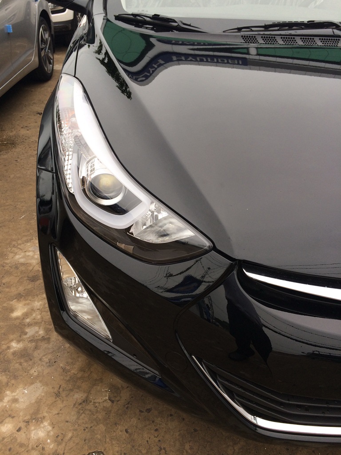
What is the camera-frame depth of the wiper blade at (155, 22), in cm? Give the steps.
Edges: (122, 13), (206, 33)
Physical span across the line of sight ≈ 34.7 cm
Span in the image = √((206 - 122)² + (33 - 13)²) = 86 px
Focal length ≈ 390 px
Distance = focal length × physical span / span in the image = 390 × 34.7 / 86 = 157.4 cm
